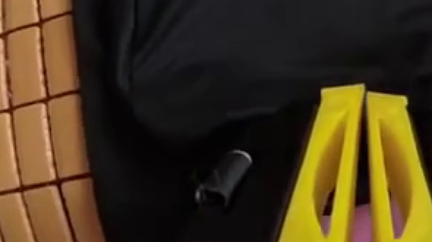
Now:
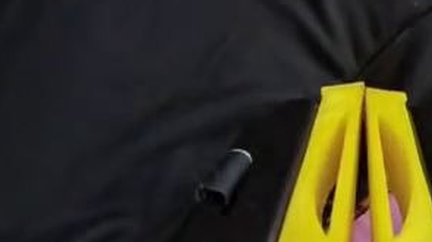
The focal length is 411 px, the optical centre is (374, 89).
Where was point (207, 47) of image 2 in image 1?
out of view
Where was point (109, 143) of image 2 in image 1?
[375, 13]
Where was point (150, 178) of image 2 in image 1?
[400, 56]
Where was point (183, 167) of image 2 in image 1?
[431, 59]
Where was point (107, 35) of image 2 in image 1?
out of view
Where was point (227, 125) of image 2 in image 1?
out of view
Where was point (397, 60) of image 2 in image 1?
out of view
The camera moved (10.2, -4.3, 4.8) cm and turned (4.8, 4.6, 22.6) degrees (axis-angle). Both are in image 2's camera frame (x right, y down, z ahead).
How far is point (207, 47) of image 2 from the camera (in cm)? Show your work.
Same point in image 1: out of view, so can't triangulate
Depth by eye ≈ 20.1 cm
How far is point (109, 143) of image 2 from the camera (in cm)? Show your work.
Same point in image 1: (375, 13)
Lens distortion: too large to triangulate
Depth by eye ≈ 17.8 cm
